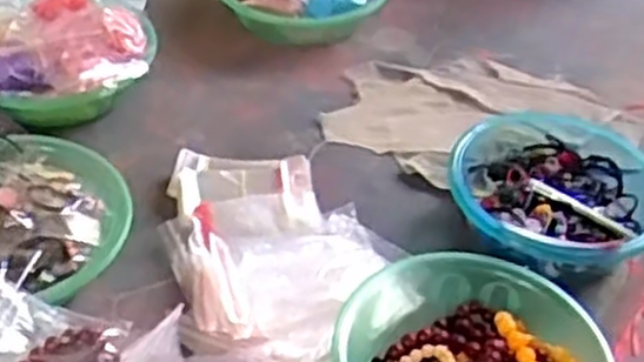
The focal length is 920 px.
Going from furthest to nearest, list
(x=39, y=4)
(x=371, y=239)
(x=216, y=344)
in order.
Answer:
1. (x=39, y=4)
2. (x=371, y=239)
3. (x=216, y=344)

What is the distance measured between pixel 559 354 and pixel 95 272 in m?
0.437

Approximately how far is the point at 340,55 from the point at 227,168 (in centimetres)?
31.5

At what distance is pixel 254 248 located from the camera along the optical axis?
93.2 centimetres

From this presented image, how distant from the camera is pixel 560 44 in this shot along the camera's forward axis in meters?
1.286

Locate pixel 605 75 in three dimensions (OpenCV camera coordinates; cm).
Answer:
(38.6, -14.3, 125.9)

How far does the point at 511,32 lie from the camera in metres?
1.328

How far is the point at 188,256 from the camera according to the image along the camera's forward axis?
36.64 inches

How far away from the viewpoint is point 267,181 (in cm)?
101.7

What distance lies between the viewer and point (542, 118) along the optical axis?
1084 millimetres

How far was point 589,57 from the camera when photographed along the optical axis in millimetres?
1272

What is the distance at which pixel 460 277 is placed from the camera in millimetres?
891

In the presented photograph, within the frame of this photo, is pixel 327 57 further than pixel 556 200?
Yes

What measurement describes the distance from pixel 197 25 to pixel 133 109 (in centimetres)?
18.0

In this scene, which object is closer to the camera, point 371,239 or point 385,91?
point 371,239

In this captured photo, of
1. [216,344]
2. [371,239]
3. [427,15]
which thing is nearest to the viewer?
[216,344]

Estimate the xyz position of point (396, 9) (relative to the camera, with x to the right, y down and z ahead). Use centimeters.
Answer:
(10.8, -25.0, 134.4)

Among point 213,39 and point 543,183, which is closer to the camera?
point 543,183

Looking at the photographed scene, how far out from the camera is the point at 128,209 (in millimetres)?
916

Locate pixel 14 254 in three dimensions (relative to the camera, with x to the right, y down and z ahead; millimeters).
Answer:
(-285, 68, 850)

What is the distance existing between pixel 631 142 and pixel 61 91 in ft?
2.228

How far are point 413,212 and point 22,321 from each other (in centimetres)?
45.1

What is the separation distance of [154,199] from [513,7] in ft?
2.138
